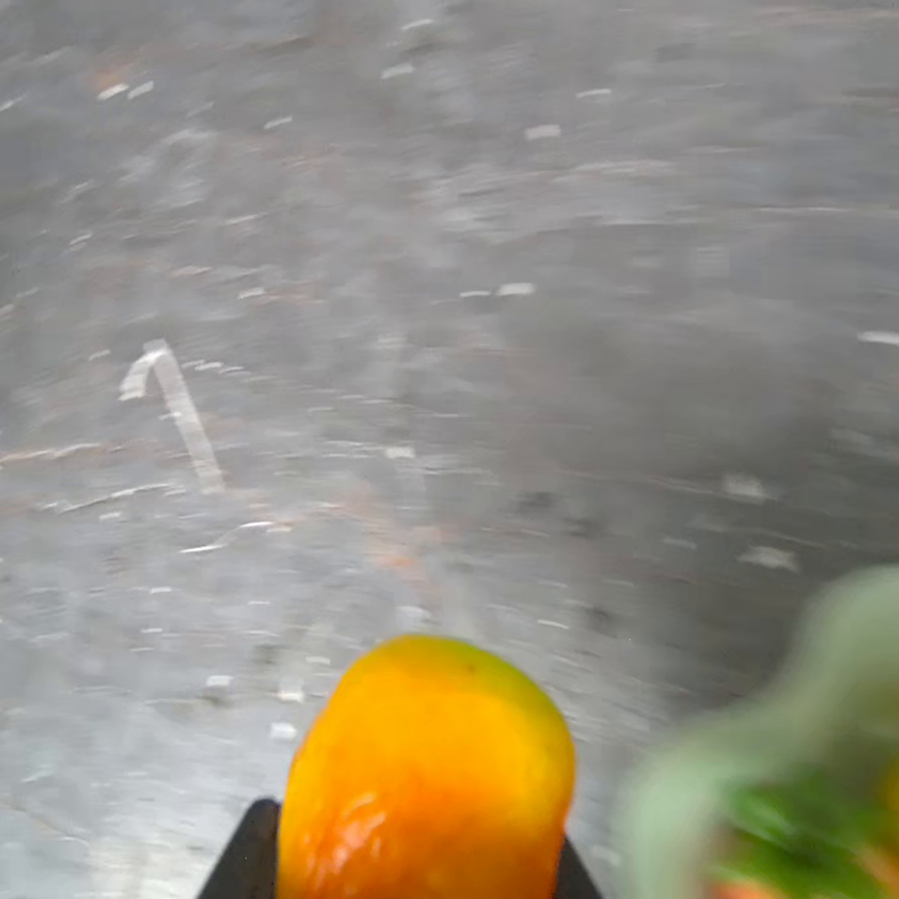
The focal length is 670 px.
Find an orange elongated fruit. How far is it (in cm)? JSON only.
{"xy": [432, 777], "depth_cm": 7.1}
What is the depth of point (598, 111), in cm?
28.5
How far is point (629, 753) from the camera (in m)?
0.23
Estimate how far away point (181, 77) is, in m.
0.32
